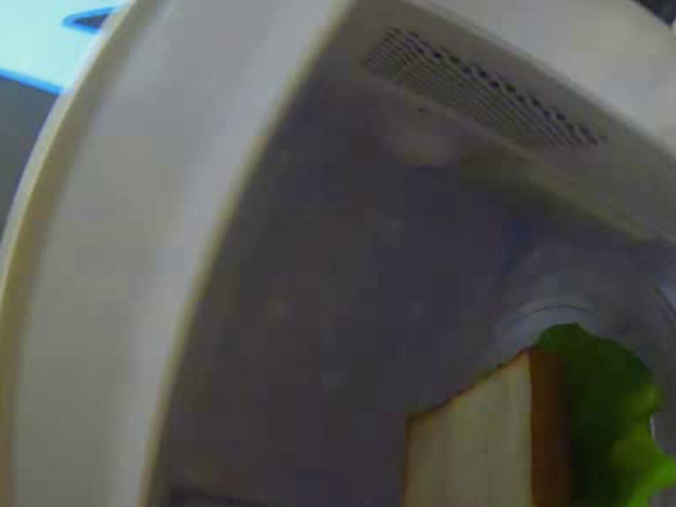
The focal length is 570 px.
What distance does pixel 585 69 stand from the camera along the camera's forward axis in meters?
0.088

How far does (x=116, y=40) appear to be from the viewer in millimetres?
72

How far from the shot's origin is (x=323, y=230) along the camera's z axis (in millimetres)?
359

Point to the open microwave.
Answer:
(516,154)

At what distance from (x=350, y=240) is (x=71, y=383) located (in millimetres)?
288

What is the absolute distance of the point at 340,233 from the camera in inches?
14.18

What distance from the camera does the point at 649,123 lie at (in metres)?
0.092

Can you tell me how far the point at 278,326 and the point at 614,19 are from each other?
317 millimetres

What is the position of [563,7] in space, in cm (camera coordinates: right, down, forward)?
(3.5, -5.2, 8.4)

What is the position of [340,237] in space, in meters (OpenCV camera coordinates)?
(0.001, -0.012, 0.361)

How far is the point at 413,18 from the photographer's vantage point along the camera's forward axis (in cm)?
9.0

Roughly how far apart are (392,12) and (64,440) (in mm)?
99

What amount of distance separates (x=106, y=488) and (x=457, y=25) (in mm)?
108

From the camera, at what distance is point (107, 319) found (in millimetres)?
82

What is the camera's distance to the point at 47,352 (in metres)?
0.079
